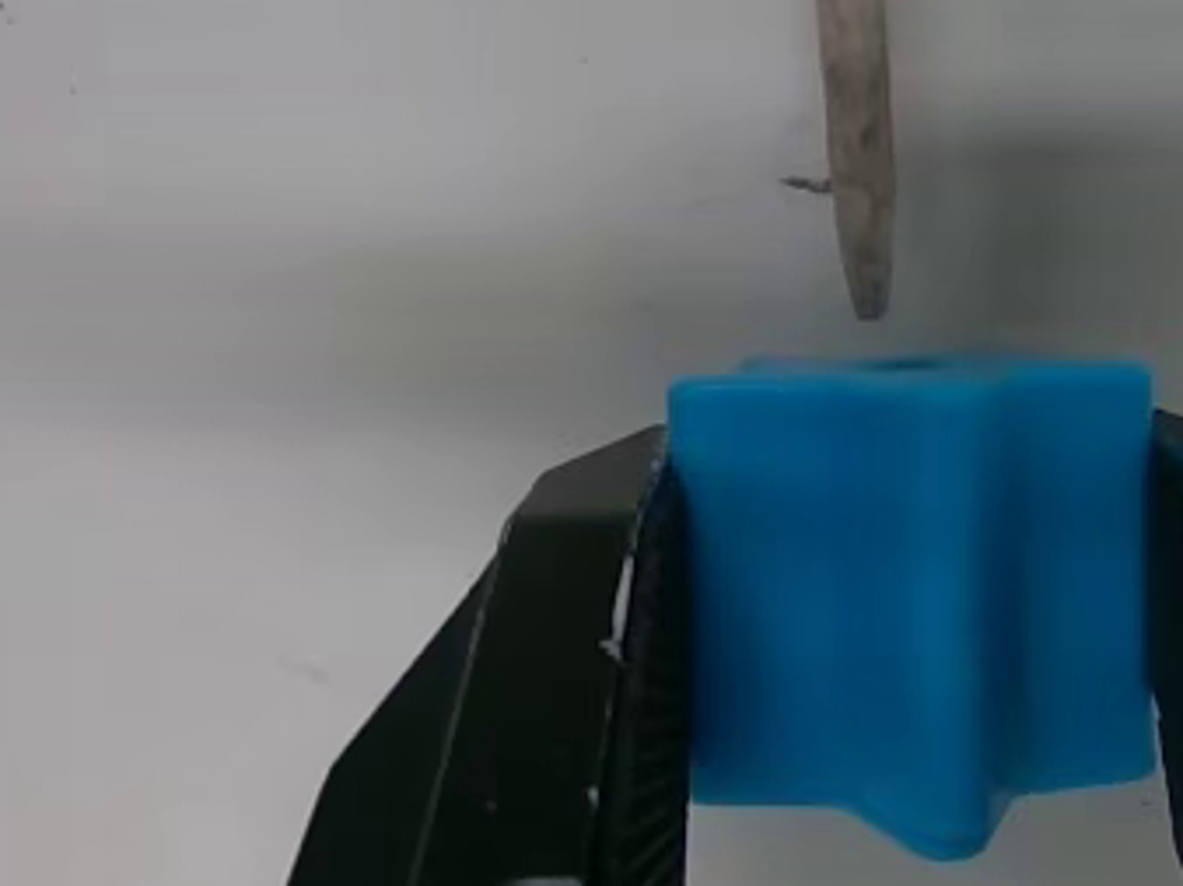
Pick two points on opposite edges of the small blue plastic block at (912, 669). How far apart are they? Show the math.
True size ≈ 2.9 cm
Edge pixels: (909, 362), (914, 849)
Size in the image = sqrt((914 - 909)^2 + (849 - 362)^2) = 487 px
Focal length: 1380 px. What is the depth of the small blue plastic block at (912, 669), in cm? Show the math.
Depth = focal length * true size / size in the image = 1380 * 2.9 / 487 = 8.2 cm
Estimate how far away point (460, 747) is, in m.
0.06
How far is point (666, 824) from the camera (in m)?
0.07
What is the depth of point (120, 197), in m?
0.11
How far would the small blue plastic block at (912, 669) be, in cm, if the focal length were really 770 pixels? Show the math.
Depth = focal length * true size / size in the image = 770 * 2.9 / 487 = 4.6 cm
